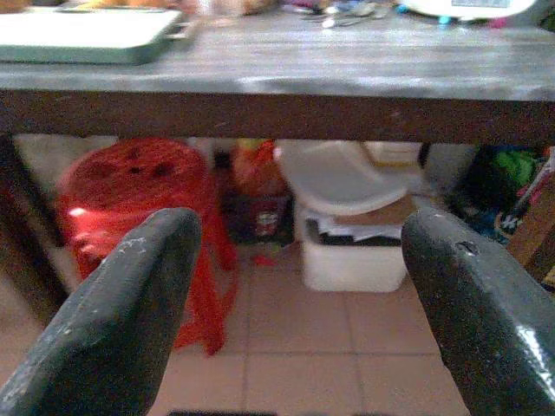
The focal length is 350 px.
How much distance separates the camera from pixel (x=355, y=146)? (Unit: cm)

110.3

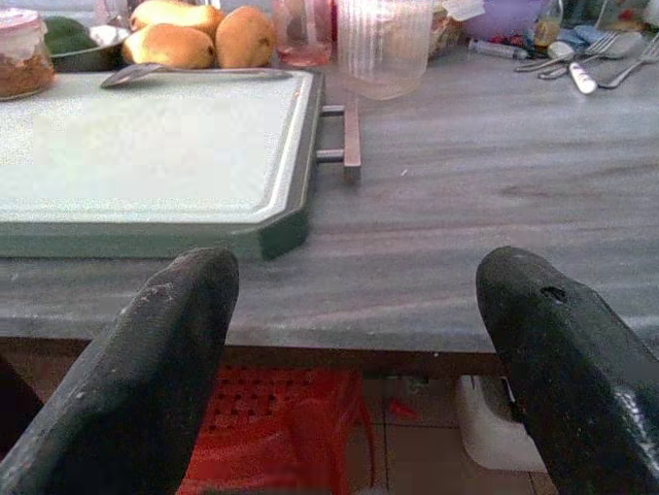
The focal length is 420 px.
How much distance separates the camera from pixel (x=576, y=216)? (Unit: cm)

24.1

